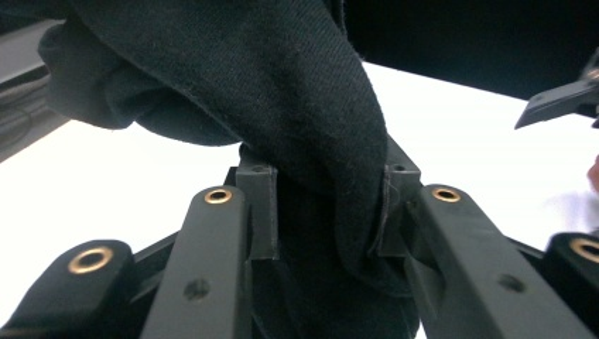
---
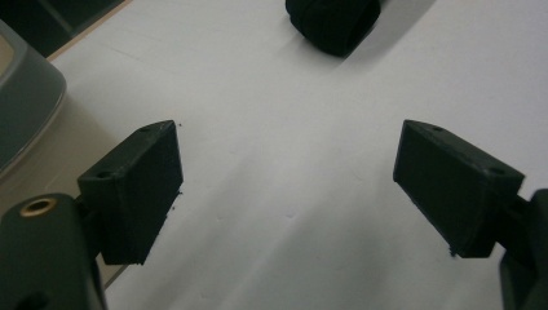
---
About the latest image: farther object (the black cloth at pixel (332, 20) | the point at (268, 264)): the black cloth at pixel (332, 20)
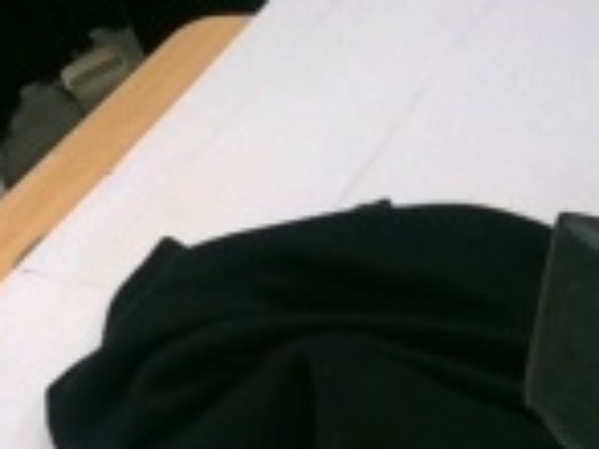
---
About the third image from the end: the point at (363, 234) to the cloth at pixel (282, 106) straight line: 4.5 cm
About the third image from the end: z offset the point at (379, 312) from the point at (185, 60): 2.1 cm
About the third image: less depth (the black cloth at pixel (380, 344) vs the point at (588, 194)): the black cloth at pixel (380, 344)
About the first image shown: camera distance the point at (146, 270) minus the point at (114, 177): -24.3 cm
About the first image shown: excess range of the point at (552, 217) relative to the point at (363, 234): 17.4 cm
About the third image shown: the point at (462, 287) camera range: 26.9 cm
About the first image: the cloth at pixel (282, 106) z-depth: 8.7 cm
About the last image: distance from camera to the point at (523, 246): 27.6 cm
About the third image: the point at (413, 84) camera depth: 46.3 cm
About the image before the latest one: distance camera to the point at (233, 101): 19.1 cm
